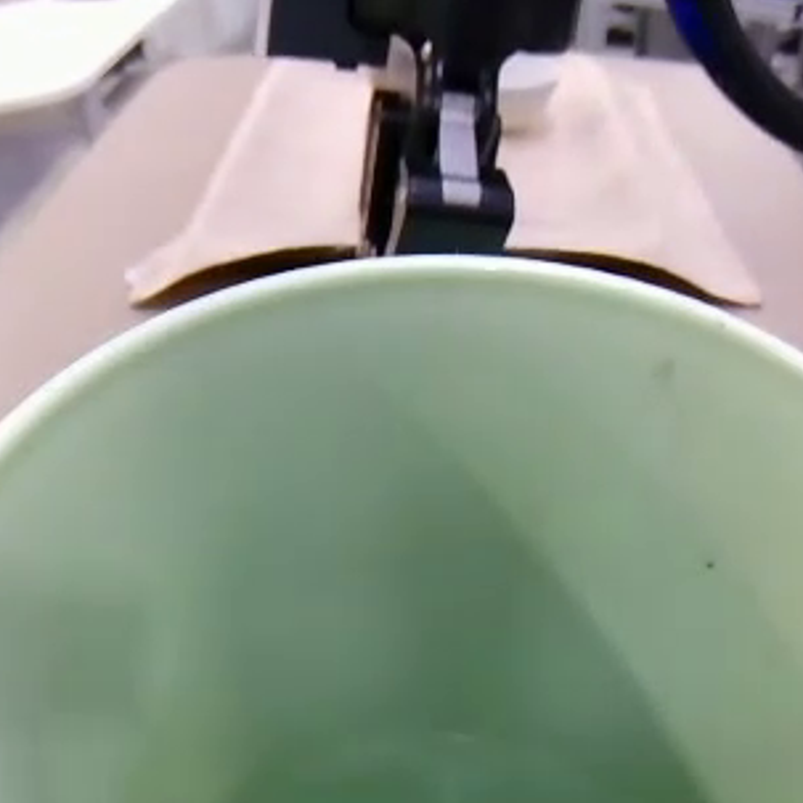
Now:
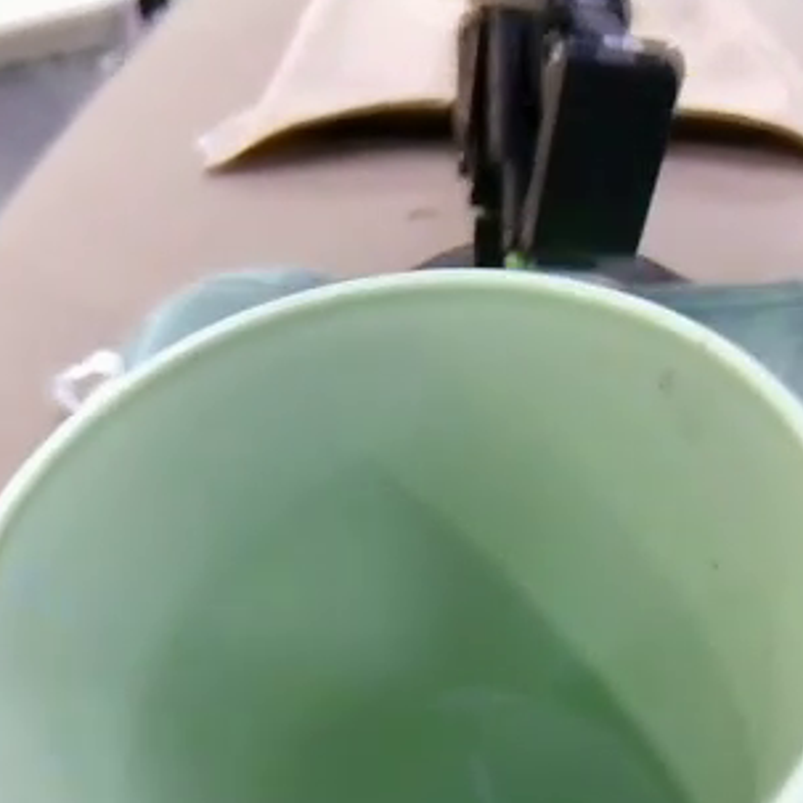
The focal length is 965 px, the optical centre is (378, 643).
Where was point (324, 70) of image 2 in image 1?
[245, 202]
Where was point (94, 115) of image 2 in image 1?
[40, 235]
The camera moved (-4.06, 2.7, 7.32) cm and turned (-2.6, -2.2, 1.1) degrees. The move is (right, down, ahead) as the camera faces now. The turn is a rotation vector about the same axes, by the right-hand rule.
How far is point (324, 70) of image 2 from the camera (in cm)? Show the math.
Same point in image 1: (245, 202)
Lens distortion: too large to triangulate
Depth ≈ 52.2 cm
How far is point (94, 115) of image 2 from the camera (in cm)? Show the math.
Same point in image 1: (40, 235)
Lens distortion: too large to triangulate
Depth ≈ 55.0 cm
